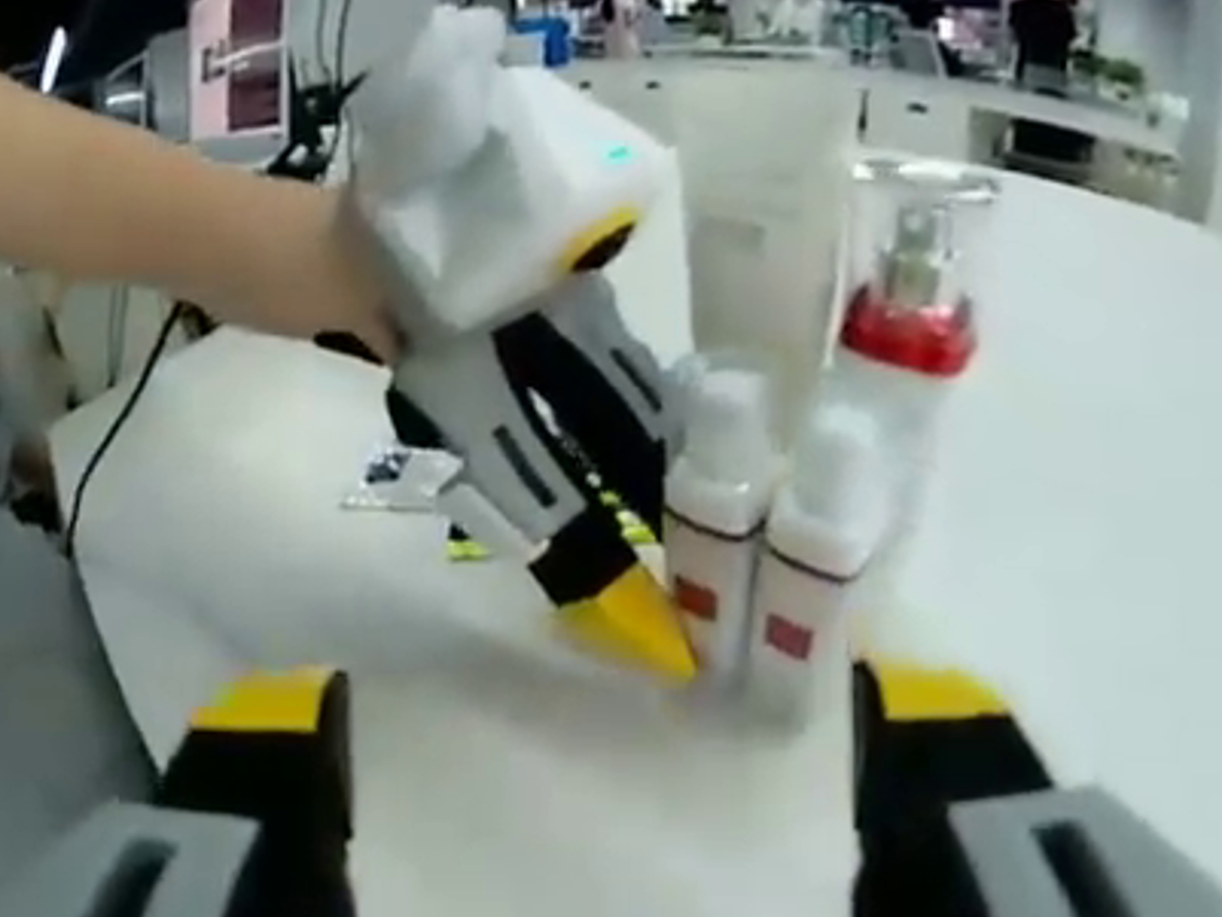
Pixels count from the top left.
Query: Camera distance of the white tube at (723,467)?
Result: 0.157 m
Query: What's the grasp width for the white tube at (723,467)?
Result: 0.025 m
